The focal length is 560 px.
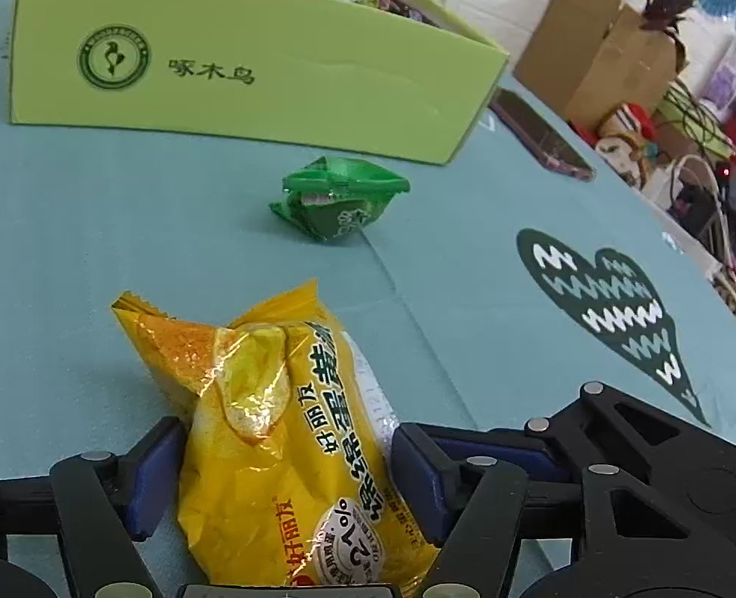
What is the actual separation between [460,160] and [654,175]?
0.550m

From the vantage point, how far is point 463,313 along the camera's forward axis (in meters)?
0.268

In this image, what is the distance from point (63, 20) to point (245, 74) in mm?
98

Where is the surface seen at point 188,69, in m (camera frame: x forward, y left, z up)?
(0.251, 0.087, 0.116)

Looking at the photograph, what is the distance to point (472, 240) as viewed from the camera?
0.321 m

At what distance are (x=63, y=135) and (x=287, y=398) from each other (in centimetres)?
20.1

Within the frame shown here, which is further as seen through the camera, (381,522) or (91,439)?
(91,439)

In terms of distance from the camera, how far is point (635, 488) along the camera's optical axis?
0.090 metres

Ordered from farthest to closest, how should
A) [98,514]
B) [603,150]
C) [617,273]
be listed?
[603,150] → [617,273] → [98,514]

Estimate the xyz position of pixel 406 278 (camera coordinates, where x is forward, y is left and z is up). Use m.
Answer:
(0.268, -0.019, 0.010)

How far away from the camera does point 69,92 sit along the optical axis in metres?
0.231

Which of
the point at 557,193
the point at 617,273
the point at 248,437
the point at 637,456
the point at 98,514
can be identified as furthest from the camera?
the point at 557,193

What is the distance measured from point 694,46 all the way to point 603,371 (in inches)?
49.22

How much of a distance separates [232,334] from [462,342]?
141mm

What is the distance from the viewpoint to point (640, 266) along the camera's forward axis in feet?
1.358

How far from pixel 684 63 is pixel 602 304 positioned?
30.96 inches

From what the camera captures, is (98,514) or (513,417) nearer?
(98,514)

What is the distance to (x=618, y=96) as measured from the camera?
902 millimetres

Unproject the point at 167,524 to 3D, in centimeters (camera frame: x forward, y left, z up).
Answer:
(13.8, 5.4, -6.3)

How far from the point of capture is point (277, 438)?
12.4 cm

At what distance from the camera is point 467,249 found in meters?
0.312

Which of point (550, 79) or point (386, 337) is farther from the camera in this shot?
point (550, 79)

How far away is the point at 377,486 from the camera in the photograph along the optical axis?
0.421 ft
